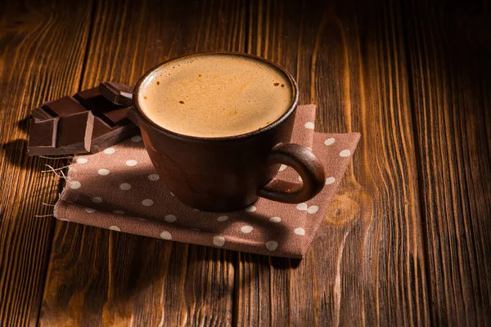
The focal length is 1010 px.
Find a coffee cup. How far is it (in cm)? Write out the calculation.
Location: (223, 131)
Opposite edges: (141, 77), (318, 191)
Span in pixels = √((318 - 141)² + (191 - 77)²) = 211 px
True span ≈ 10.8 cm
Distance = focal length · true span / span in pixels = 1010 · 10.8 / 211 = 51.7 cm
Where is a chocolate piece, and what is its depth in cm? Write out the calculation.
Location: (80, 123)
Opposite edges: (29, 136), (128, 109)
Span in pixels = √((128 - 29)² + (136 - 109)²) = 103 px
True span ≈ 6.0 cm
Distance = focal length · true span / span in pixels = 1010 · 6.0 / 103 = 58.8 cm
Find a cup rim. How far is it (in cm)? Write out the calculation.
Location: (219, 138)
Opposite edges: (134, 100), (298, 99)
Span in pixels = √((298 - 134)² + (100 - 99)²) = 164 px
True span ≈ 8.3 cm
Distance = focal length · true span / span in pixels = 1010 · 8.3 / 164 = 51.1 cm
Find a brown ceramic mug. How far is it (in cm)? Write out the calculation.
Location: (231, 159)
Opposite edges: (146, 147), (324, 175)
Span in pixels = √((324 - 146)² + (175 - 147)²) = 180 px
True span ≈ 9.1 cm
Distance = focal length · true span / span in pixels = 1010 · 9.1 / 180 = 51.1 cm
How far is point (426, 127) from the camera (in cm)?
61.4
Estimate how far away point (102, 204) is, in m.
0.549
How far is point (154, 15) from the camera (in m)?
0.718
